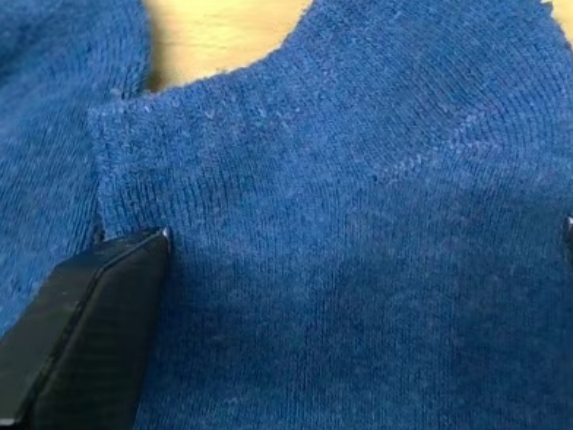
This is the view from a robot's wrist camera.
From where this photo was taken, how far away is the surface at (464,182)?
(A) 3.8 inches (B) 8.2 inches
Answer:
A
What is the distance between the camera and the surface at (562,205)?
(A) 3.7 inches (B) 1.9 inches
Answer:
A
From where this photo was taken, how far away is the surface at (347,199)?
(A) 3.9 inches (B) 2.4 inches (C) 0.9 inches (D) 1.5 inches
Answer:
A
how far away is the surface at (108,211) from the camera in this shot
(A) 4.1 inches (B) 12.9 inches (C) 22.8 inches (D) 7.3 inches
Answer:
A
